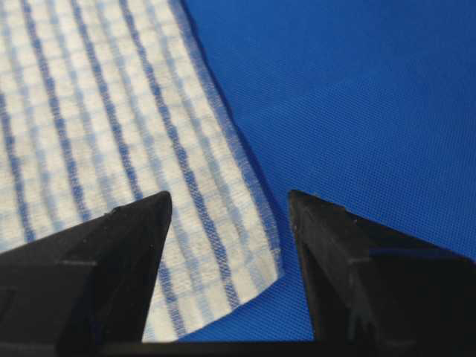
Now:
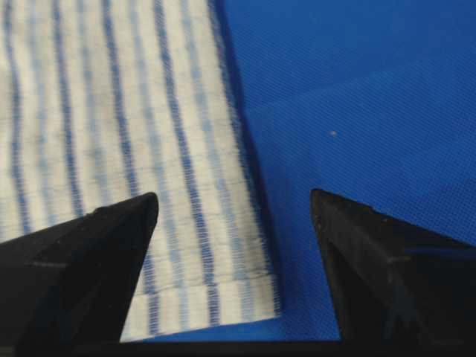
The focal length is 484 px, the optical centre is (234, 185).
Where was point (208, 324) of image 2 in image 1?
out of view
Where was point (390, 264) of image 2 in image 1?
on the gripper
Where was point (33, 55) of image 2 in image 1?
out of view
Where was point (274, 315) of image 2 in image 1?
out of view
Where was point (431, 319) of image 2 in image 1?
on the gripper
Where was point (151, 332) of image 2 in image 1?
out of view
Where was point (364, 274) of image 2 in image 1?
on the gripper
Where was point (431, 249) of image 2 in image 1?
on the gripper
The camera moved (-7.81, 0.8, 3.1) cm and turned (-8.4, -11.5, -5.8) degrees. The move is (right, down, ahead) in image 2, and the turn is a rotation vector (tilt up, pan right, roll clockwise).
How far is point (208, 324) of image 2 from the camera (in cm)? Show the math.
Same point in image 1: out of view, so can't triangulate
Depth by eye ≈ 19.3 cm
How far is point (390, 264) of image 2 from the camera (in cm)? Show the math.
Same point in image 1: it moves with the camera, so can't triangulate
Depth by eye ≈ 8.8 cm
